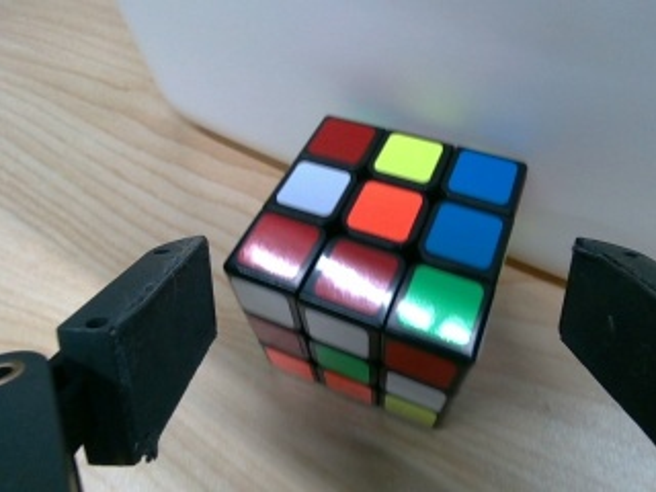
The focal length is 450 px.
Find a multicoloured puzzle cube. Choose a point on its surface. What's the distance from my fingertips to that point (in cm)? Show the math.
Where the fingertips would meet: pixel (387, 271), depth: about 11.2 cm
Multicoloured puzzle cube: pixel (365, 261), depth: about 9.7 cm
Forward = object depth - fingertip depth = 9.7 - 11.2 = -1.5 cm
Right of the fingertips: about -0.6 cm
Down from the fingertips: about -0.3 cm
Straight-line distance = sqrt(forward^2 + right^2 + down^2) = sqrt((-1.5)^2 + (-0.6)^2 + (-0.3)^2) = 1.6 cm
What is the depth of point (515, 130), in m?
0.107
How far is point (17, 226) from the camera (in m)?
0.181
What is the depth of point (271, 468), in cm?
12.6
